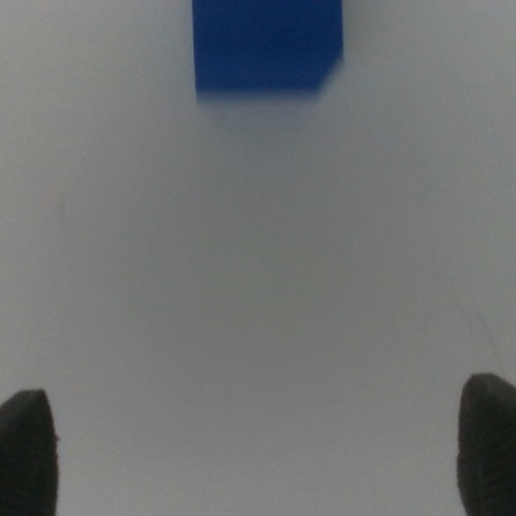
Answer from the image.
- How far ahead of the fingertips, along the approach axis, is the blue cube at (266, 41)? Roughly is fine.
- approximately 12 cm
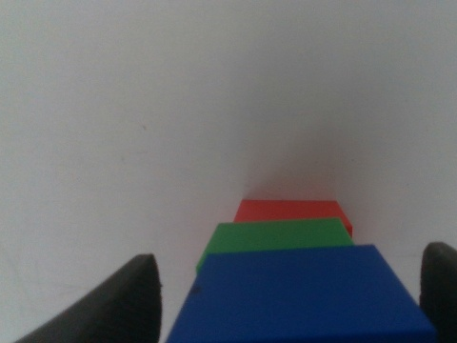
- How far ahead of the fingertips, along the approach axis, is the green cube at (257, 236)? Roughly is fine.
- approximately 4 cm
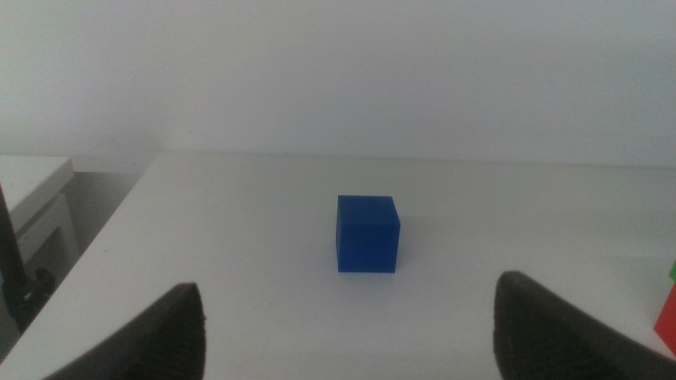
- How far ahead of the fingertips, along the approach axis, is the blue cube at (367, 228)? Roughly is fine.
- approximately 25 cm
